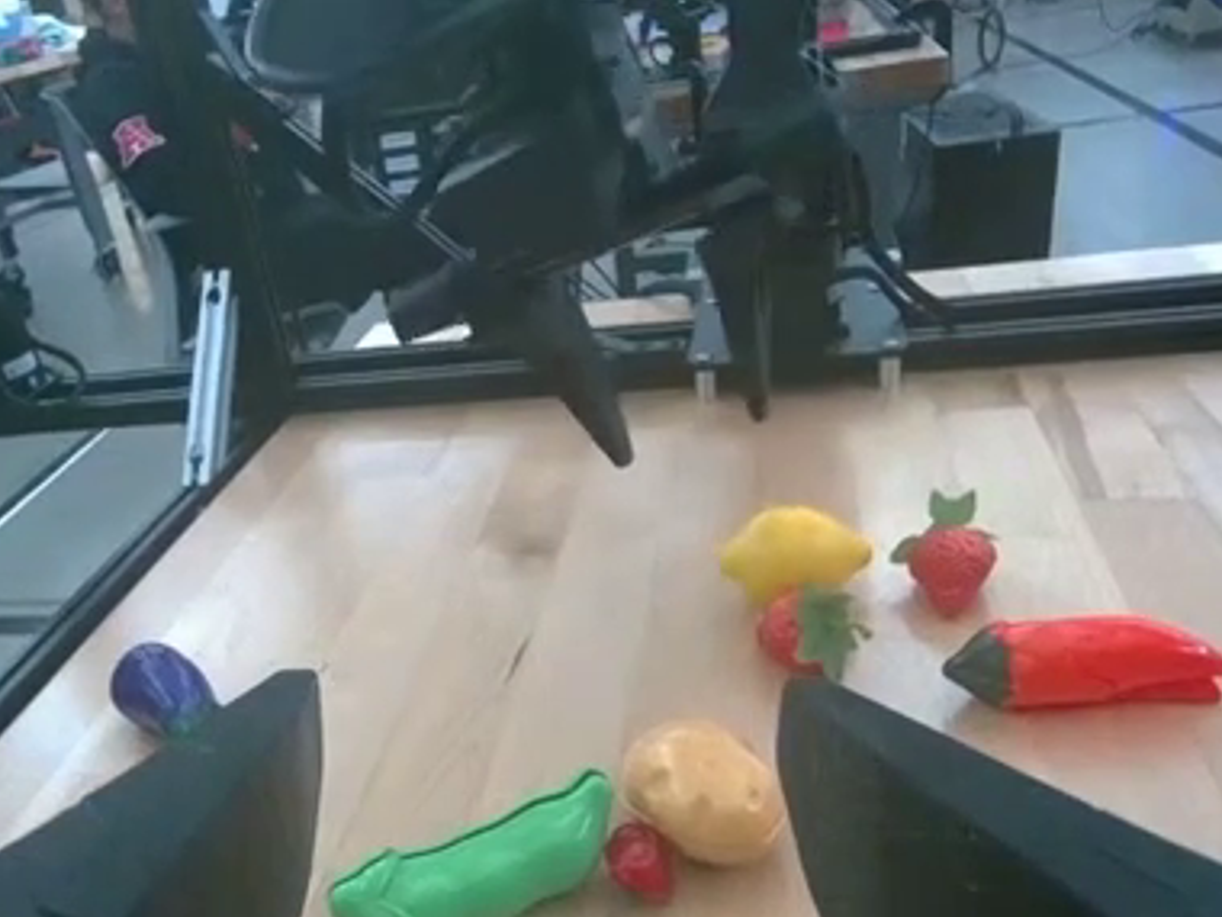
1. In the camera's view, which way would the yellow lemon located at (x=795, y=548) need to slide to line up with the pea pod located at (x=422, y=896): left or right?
left
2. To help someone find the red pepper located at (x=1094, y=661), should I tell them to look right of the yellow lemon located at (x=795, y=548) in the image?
yes
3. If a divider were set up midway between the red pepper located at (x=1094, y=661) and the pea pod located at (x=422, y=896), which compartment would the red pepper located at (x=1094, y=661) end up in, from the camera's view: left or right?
right
